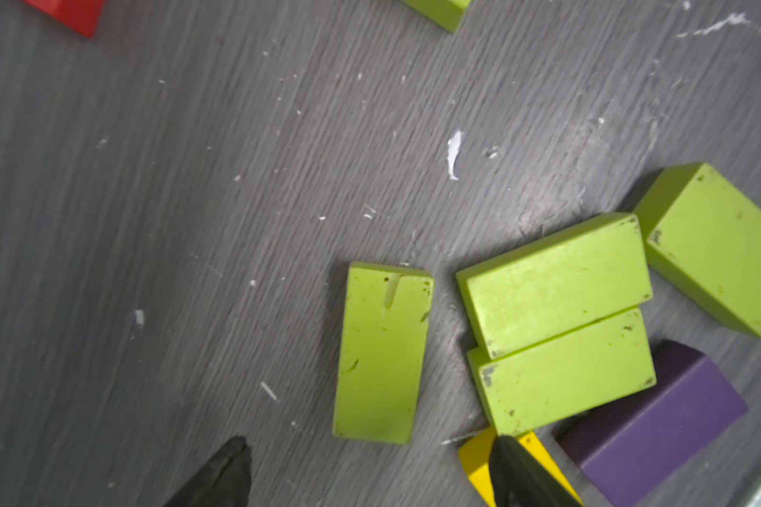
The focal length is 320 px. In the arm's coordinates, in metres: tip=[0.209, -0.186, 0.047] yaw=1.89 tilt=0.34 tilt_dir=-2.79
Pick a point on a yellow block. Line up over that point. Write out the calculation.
Yellow block: pixel (477, 466)
Going straight down, the gripper lands at: (367, 417)
Error right in the image: about 0.041 m
Error up in the image: about -0.020 m
Image right, in the arm's axes = (cos(yaw), sin(yaw)) = (cos(1.89), sin(1.89)) = (-0.314, 0.949)
Image up, in the arm's axes = (-sin(yaw), cos(yaw)) = (-0.949, -0.314)
Move = error right * image right + error up * image up = 0.041 * (-0.314, 0.949) + (-0.020) * (-0.949, -0.314) = (0.006, 0.045) m
Goal = tip + move = (0.209, -0.186) + (0.006, 0.045) = (0.215, -0.141) m
Distance to move = sqrt(0.006^2 + 0.045^2) = 0.045 m
Lined up before moving (within 0.02 m)? 0.045 >= 0.02, so no
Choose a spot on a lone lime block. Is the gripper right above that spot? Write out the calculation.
Lone lime block: pixel (382, 352)
Going straight down, the gripper lands at: (367, 417)
Error right in the image: about 0.005 m
Error up in the image: about 0.022 m
Image right, in the arm's axes = (cos(yaw), sin(yaw)) = (cos(1.89), sin(1.89)) = (-0.314, 0.949)
Image up, in the arm's axes = (-sin(yaw), cos(yaw)) = (-0.949, -0.314)
Move = error right * image right + error up * image up = 0.005 * (-0.314, 0.949) + 0.022 * (-0.949, -0.314) = (-0.022, -0.002) m
Goal = tip + move = (0.209, -0.186) + (-0.022, -0.002) = (0.187, -0.188) m
Distance to move = sqrt((-0.022)^2 + (-0.002)^2) = 0.022 m
Lined up (within 0.02 m)? 0.022 >= 0.02, so no
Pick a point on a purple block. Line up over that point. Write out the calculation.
Purple block: pixel (657, 426)
Going straight down, the gripper lands at: (367, 417)
Error right in the image: about 0.107 m
Error up in the image: about -0.006 m
Image right, in the arm's axes = (cos(yaw), sin(yaw)) = (cos(1.89), sin(1.89)) = (-0.314, 0.949)
Image up, in the arm's axes = (-sin(yaw), cos(yaw)) = (-0.949, -0.314)
Move = error right * image right + error up * image up = 0.107 * (-0.314, 0.949) + (-0.006) * (-0.949, -0.314) = (-0.028, 0.103) m
Goal = tip + move = (0.209, -0.186) + (-0.028, 0.103) = (0.181, -0.083) m
Distance to move = sqrt((-0.028)^2 + 0.103^2) = 0.107 m
Lined up before moving (within 0.02 m)? 0.107 >= 0.02, so no
